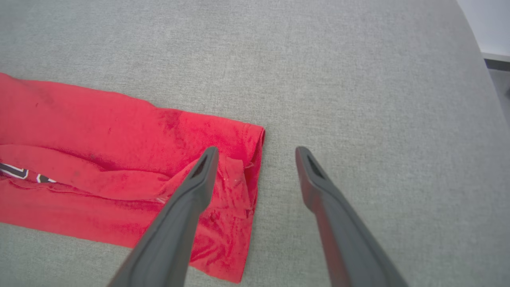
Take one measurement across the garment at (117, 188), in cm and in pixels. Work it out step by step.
Actual span ≈ 13.6 cm
Endpoints: (105, 241), (138, 99)
Span in pixels = √((138 − 105)² + (241 − 99)²) = 146 px
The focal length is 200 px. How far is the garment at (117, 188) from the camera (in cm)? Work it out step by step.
Distance from the camera = focal length × actual span / span in pixels = 200 × 13.6 / 146 = 18.6 cm
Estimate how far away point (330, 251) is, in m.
0.067
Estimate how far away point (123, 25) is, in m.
0.254
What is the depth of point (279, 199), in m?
0.178
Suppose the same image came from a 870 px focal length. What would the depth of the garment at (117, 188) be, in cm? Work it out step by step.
Distance from the camera = focal length × actual span / span in pixels = 870 × 13.6 / 146 = 81.0 cm
